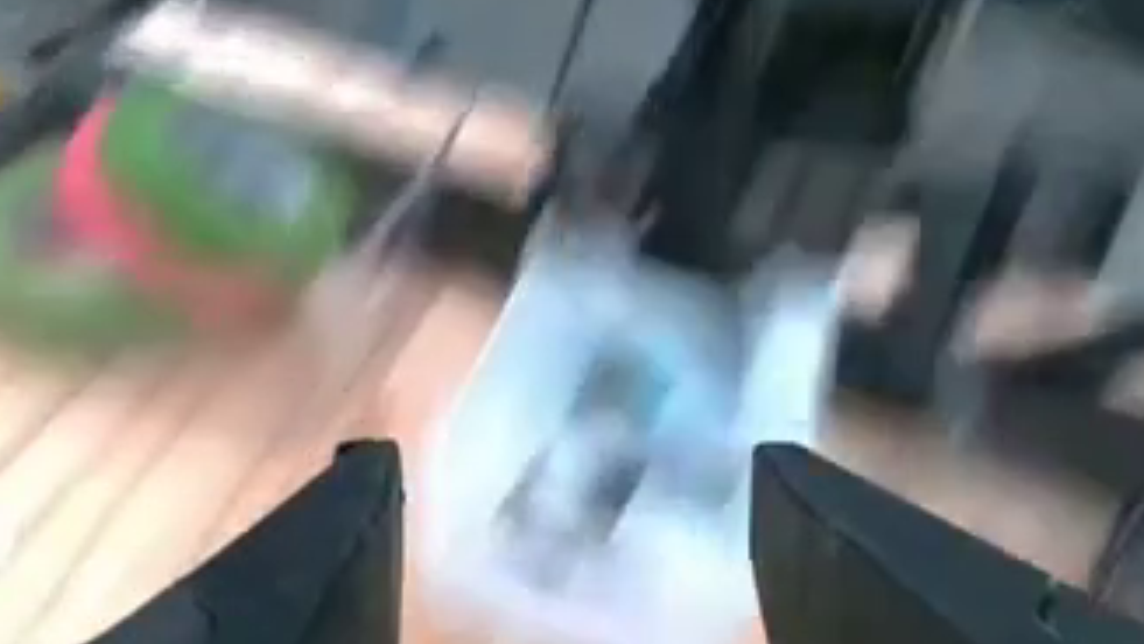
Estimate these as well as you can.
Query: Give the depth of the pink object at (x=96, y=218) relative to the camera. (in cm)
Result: Approximately 50.2 centimeters
